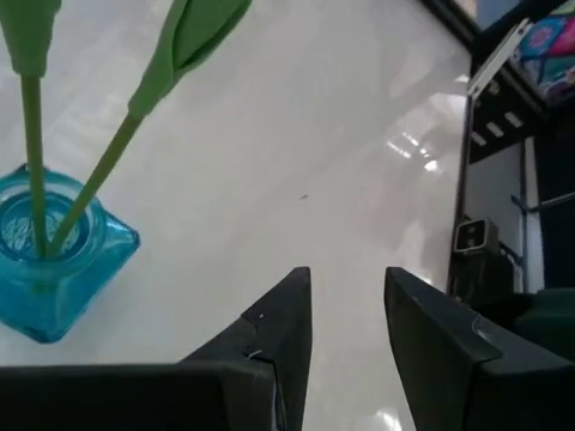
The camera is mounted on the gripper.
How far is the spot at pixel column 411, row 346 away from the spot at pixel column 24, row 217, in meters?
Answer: It comes to 0.160 meters.
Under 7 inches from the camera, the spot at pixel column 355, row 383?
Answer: no
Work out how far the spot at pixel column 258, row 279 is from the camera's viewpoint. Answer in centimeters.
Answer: Looks like 33.9 centimeters.
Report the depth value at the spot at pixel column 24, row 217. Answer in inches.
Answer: Close to 6.5 inches.
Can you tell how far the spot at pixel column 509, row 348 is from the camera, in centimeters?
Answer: Maybe 6.0 centimeters.
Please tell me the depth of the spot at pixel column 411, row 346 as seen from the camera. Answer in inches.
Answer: Approximately 3.3 inches.
